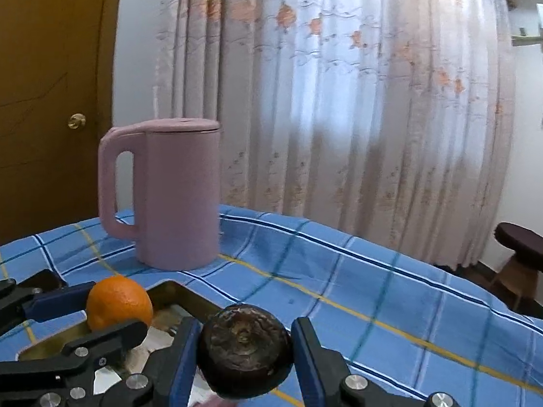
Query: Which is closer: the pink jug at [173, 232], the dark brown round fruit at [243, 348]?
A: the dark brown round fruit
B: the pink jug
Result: A
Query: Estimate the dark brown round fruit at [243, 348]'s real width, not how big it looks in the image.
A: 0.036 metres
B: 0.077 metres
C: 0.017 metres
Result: A
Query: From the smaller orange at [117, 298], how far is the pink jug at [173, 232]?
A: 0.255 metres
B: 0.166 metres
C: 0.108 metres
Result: A
